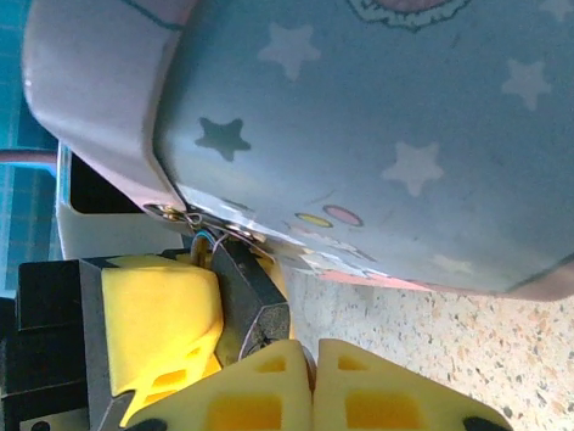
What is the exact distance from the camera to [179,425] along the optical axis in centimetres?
6.5

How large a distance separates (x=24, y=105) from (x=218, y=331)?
26.33 inches

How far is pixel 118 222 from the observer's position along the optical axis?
19.7cm

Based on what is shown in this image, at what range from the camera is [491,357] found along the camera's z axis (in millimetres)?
158

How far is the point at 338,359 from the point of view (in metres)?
0.08

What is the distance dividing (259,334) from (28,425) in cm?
10.4

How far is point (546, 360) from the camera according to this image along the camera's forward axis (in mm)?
136

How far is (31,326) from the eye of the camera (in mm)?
170

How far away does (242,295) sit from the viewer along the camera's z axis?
11.9 cm

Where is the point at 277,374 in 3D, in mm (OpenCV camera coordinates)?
(-1, 26, 78)

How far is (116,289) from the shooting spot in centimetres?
13.3

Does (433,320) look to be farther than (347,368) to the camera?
Yes

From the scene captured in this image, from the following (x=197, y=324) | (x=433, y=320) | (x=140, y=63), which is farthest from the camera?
(x=433, y=320)

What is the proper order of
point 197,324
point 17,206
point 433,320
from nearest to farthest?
point 197,324 → point 433,320 → point 17,206

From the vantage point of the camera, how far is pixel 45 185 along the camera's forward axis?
0.69 meters

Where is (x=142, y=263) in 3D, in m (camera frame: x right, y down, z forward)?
(-0.042, 0.014, 0.143)

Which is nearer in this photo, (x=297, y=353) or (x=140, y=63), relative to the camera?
(x=140, y=63)

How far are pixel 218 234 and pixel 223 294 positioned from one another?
1.6cm

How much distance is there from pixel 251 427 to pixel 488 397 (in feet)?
0.37

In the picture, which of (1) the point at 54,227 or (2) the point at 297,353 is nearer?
(2) the point at 297,353

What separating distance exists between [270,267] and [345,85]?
85mm

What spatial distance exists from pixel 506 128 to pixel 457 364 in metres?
0.14

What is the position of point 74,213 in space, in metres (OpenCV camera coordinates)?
(-0.083, -0.001, 0.188)
